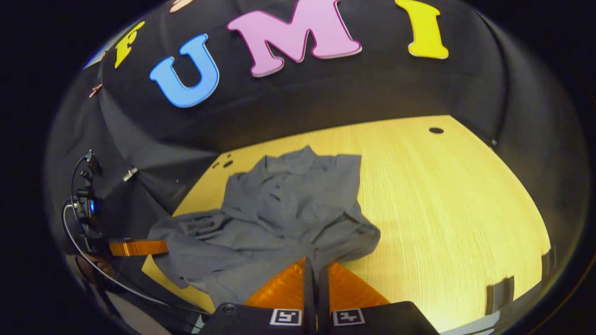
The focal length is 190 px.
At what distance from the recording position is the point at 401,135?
52.9 centimetres

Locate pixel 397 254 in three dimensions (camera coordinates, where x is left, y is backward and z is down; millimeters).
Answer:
(-156, -232, 154)

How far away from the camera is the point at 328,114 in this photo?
0.648 meters

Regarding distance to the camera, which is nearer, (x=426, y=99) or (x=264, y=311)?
(x=264, y=311)

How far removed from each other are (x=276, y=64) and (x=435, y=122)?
23.58 inches

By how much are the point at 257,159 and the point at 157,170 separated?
0.597 meters

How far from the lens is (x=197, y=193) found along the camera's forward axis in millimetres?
631

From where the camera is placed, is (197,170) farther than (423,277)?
Yes

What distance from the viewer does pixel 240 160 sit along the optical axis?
732 millimetres

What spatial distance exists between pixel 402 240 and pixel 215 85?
2.399ft

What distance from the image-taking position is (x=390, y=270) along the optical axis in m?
0.212

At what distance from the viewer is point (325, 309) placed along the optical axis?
65 millimetres

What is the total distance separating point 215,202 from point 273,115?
402mm

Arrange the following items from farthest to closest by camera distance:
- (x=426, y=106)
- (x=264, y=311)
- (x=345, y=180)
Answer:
1. (x=426, y=106)
2. (x=345, y=180)
3. (x=264, y=311)

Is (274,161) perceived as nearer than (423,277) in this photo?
No

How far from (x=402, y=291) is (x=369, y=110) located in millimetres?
630

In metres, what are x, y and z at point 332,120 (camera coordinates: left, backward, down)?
(-0.128, -0.670, -0.203)

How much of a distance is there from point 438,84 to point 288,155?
61.7 centimetres

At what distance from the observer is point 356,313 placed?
0.055 m

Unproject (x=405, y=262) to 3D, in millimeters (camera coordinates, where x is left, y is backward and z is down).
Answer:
(-164, -213, 162)

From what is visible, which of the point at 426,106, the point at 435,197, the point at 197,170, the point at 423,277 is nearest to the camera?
the point at 423,277

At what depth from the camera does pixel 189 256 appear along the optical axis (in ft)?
0.724

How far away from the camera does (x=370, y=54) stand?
43.1 cm
